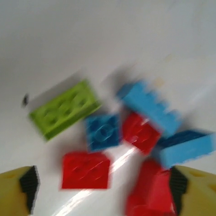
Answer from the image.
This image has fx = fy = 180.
1. How much farther forward along the gripper's axis is the lime green brick @ 65,111 than the fingertips (cm)?
8.3 centimetres
2. Is the lime green brick @ 65,111 on the left or right of the gripper as seen in the photo?
Left
3. What lateral offset do the fingertips have to make up to be aligned with the dark blue square brick @ 103,131 (cm)?
0.2 centimetres to the right
4. How much reach is still needed along the approach axis to get level with the dark blue square brick @ 103,131 (cm)?
7.7 centimetres
